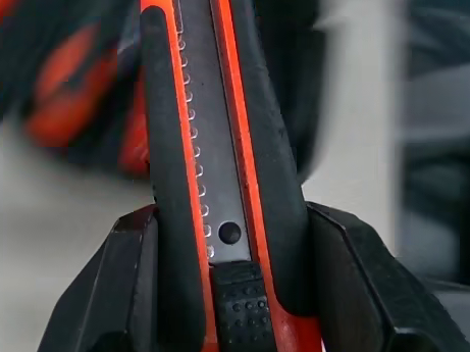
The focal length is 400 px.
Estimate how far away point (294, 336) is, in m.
0.084
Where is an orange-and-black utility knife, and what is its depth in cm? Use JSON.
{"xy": [238, 351], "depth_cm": 8.1}
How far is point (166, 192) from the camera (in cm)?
9.6
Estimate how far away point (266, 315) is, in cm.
8.3
